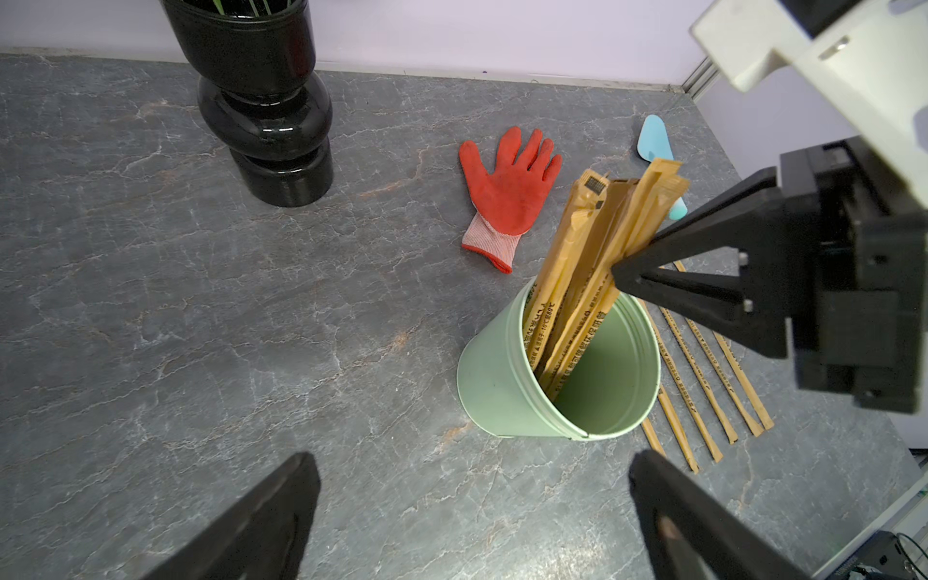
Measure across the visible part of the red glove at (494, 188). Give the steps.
Actual size ≈ 11.1 cm
Edges: (463, 173), (540, 210)
Apparent size = √((540 − 463)² + (210 − 173)²) = 85 px
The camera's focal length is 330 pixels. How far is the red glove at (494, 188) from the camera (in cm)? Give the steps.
Depth = focal length × actual size / apparent size = 330 × 11.1 / 85 = 43.1 cm
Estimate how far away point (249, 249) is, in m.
0.33
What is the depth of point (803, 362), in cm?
12.1
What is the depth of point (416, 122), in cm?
45.0
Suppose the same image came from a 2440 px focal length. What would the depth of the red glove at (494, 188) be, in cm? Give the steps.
Depth = focal length × actual size / apparent size = 2440 × 11.1 / 85 = 318.6 cm
